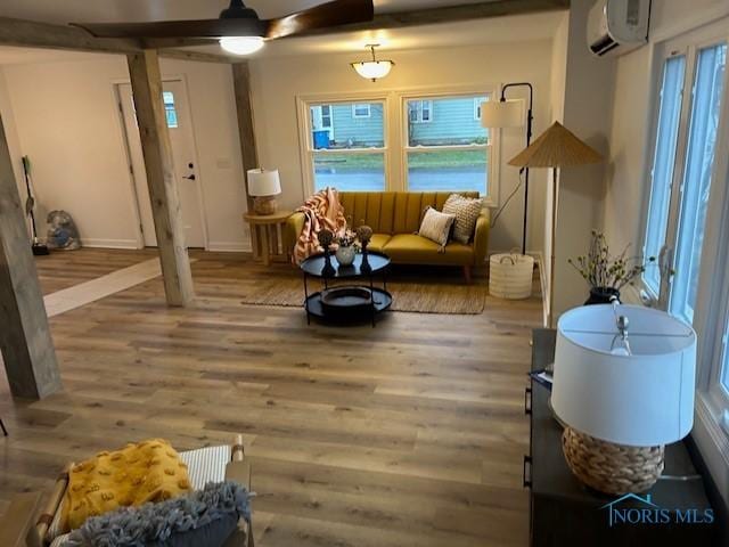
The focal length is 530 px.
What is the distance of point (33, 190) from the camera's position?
726 cm

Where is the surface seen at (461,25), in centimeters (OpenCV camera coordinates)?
(74, -189, 404)

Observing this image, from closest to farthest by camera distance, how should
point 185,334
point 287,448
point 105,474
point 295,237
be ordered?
point 105,474 → point 287,448 → point 185,334 → point 295,237

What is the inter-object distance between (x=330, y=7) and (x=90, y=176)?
6167mm

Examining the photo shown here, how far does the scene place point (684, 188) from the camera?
6.34ft

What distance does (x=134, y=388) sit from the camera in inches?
137

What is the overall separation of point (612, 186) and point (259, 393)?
248 cm

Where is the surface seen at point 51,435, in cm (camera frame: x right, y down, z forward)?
(-176, 92, 298)

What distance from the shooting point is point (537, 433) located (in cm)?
174

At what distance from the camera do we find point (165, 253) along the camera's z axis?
477cm

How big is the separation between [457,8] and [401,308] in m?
2.36

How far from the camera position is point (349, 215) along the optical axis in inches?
232

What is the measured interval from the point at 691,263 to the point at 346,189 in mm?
4633

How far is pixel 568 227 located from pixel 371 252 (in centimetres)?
183

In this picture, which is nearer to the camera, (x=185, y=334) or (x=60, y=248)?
(x=185, y=334)

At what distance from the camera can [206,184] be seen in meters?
6.57

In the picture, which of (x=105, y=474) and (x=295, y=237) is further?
(x=295, y=237)

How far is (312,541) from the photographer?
214 centimetres

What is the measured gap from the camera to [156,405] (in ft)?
10.7

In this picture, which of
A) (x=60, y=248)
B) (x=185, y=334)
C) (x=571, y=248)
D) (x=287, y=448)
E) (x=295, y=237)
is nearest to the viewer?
(x=287, y=448)

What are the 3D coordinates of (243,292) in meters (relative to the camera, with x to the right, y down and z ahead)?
(-1.20, 0.19, 5.24)

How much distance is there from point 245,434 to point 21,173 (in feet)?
20.4

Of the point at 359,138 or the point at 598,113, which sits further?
the point at 359,138
